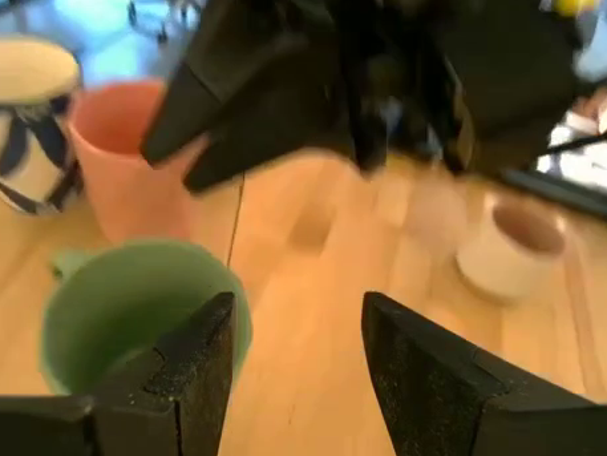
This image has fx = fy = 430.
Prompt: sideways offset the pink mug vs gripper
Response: Roughly 8.6 cm to the left for the pink mug.

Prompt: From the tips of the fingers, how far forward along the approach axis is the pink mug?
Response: It's 16.8 cm.

